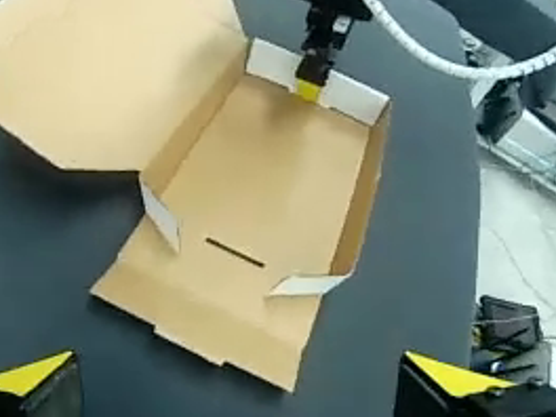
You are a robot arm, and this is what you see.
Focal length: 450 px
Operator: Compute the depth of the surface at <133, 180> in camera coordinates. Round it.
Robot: about 32 cm
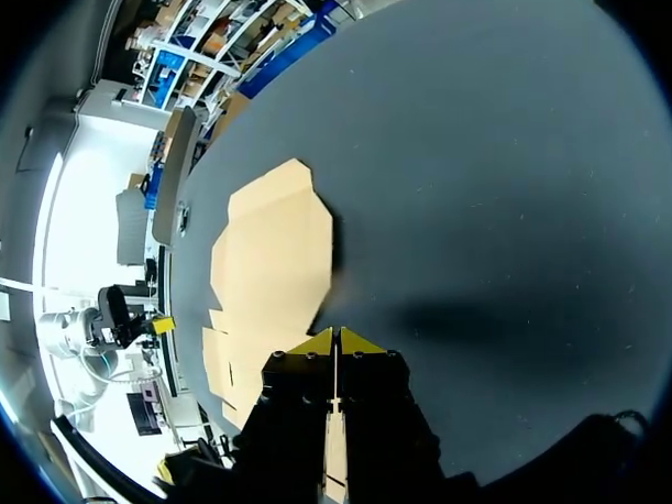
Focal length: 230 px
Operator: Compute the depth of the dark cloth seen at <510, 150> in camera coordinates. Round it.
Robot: about 11 cm
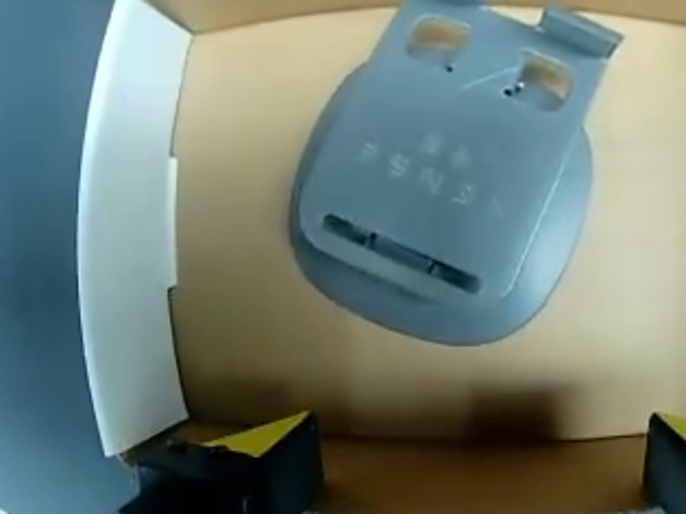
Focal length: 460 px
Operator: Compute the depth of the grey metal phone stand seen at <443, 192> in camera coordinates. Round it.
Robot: about 12 cm
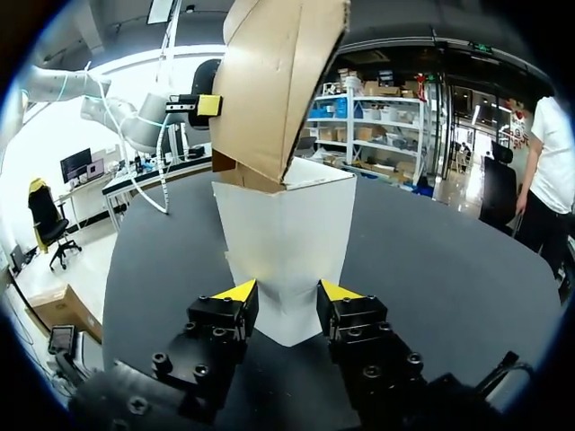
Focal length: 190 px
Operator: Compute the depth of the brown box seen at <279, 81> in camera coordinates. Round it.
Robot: about 6 cm
